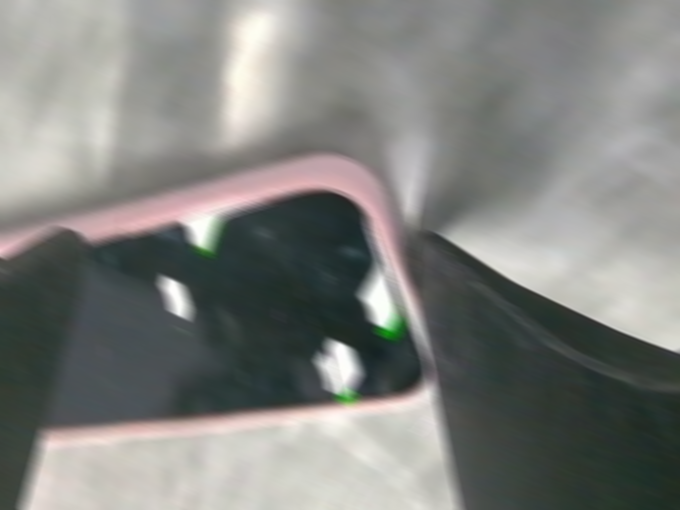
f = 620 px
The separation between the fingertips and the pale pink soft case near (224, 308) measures 3.0 centimetres.
